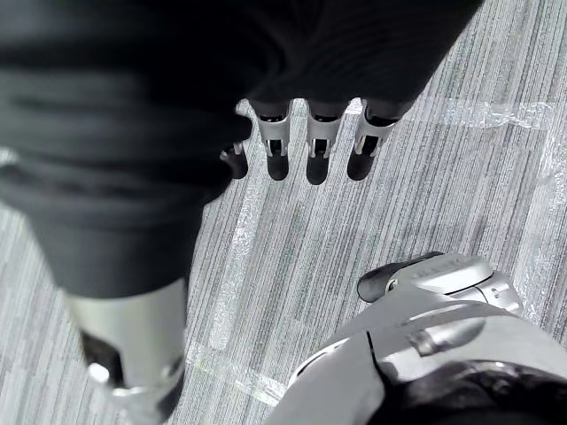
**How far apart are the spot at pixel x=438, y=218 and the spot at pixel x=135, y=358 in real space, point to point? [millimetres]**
579 mm

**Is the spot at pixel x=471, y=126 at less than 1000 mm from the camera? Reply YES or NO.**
YES

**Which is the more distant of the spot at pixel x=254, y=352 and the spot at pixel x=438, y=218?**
The spot at pixel x=254, y=352

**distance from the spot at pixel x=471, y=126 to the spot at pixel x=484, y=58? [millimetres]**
138 mm

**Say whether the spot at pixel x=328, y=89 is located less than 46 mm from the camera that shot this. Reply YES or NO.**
NO

